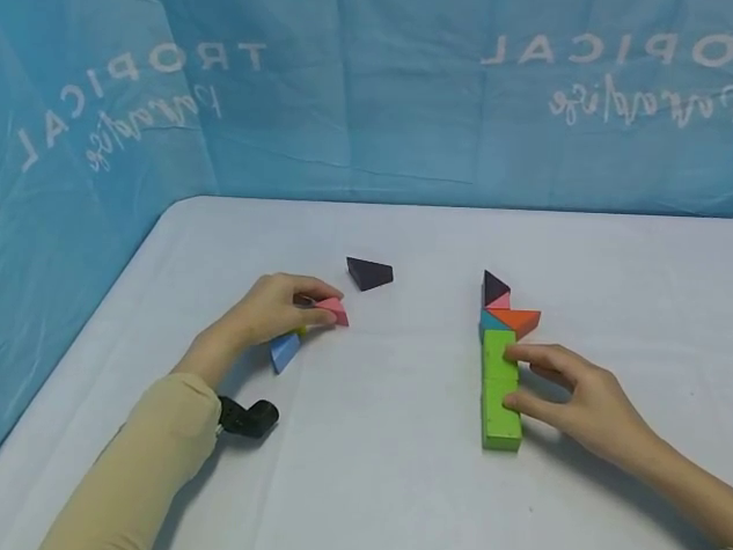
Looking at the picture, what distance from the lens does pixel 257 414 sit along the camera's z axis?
0.52m

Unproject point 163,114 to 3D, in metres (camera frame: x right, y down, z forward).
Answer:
(-0.254, -0.223, 0.685)

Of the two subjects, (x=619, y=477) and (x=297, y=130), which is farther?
(x=297, y=130)

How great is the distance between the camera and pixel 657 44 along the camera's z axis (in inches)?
23.37

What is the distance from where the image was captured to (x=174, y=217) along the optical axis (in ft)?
2.53

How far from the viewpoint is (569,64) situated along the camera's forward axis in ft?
2.05

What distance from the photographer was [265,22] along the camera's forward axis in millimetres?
604

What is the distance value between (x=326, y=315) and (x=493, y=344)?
0.17m

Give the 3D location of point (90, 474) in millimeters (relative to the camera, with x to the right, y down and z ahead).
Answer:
(-194, 155, 416)

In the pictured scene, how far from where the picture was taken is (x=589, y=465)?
0.49 meters

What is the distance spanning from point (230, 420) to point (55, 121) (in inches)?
14.15

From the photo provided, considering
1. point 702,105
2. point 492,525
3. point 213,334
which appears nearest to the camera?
point 492,525

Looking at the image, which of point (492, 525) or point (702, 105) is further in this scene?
point (702, 105)

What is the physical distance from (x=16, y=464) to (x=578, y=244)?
646 millimetres

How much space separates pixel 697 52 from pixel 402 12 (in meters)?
0.33

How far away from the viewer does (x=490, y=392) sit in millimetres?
524

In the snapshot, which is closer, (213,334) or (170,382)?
(170,382)

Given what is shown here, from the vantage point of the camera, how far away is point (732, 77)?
590 millimetres

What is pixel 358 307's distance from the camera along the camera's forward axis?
2.083ft

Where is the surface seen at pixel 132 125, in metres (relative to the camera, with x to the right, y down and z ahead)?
(-0.286, -0.204, 0.672)

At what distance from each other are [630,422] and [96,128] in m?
0.61

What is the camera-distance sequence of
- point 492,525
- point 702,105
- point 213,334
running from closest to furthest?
point 492,525 < point 213,334 < point 702,105

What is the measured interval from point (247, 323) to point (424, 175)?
0.36 metres
